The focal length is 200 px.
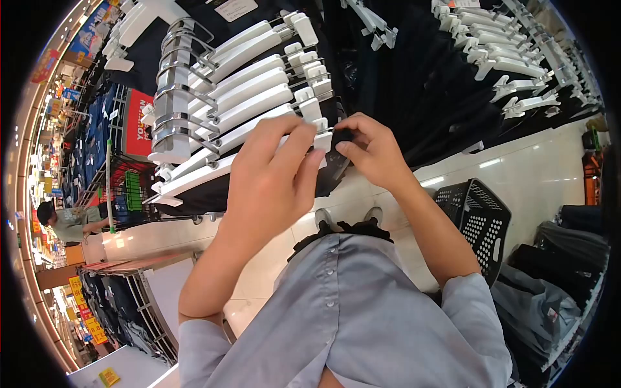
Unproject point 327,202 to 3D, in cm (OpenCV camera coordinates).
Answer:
(11.2, 5.6, 139.6)

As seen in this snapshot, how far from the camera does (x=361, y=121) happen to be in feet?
0.79

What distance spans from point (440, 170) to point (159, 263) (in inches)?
123.54

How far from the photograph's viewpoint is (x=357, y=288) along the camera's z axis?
28.1 cm

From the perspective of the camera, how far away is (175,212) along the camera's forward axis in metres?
0.29

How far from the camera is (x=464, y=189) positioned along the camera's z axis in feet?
2.43

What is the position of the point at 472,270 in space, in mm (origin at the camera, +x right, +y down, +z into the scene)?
(252, 119, 219)

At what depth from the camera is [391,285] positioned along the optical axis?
289 millimetres

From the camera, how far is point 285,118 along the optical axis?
17.2cm

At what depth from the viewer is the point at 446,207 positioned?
90.3 centimetres

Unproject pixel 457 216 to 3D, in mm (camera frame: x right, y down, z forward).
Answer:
(664, 96, 721)

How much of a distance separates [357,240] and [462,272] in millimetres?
238

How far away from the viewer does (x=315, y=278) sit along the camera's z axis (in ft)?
1.03

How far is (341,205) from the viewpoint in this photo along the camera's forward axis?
1.36 meters
